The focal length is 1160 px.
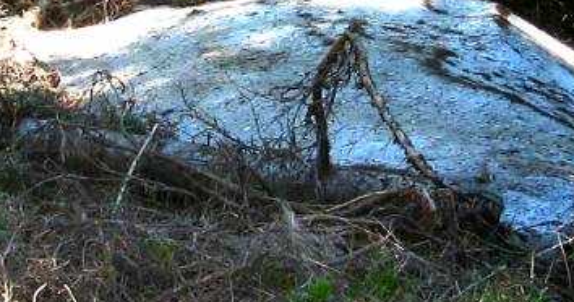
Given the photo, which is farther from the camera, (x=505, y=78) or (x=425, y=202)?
(x=505, y=78)

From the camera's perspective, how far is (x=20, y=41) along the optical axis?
8286 mm

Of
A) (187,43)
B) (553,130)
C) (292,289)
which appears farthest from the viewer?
(187,43)

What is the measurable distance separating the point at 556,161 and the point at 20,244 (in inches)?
106

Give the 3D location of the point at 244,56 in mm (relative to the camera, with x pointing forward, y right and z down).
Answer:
(7254, -266, -590)

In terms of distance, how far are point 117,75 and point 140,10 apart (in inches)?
95.5

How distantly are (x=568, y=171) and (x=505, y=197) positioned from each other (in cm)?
42

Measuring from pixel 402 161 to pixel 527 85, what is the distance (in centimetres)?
156

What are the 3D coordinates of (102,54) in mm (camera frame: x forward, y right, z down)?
(7972, -1247, -655)

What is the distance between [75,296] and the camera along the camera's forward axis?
4.27 metres

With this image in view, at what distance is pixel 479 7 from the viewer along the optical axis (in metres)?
8.10

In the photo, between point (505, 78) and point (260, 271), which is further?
point (505, 78)

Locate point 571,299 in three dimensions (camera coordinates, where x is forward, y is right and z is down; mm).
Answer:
(4510, 1114, 582)

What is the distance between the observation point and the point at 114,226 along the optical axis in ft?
15.6

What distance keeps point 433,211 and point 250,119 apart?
1718 millimetres

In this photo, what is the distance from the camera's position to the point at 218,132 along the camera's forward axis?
5.97 meters

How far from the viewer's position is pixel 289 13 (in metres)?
7.85

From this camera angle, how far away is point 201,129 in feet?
20.4

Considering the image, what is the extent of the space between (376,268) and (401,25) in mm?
3307

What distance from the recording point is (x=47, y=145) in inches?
228

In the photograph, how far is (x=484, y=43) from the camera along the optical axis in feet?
24.4

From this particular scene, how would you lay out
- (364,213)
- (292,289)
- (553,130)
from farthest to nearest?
1. (553,130)
2. (364,213)
3. (292,289)

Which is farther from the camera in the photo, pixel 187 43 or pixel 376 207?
pixel 187 43
